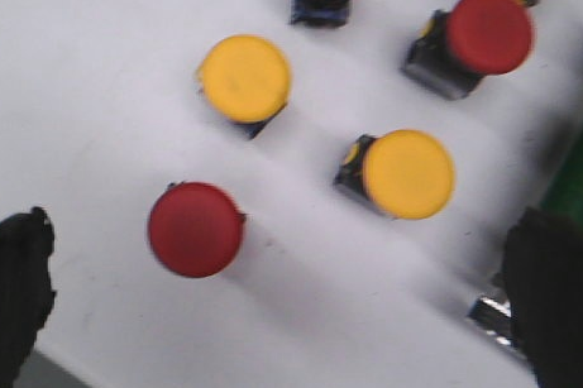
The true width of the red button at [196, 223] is 3.7 centimeters.
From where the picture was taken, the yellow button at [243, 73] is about 25.8 centimeters away.
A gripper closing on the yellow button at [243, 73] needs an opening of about 3.8 centimeters.
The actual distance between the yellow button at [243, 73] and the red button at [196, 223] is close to 6.4 centimeters.
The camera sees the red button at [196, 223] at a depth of 24.8 centimeters.
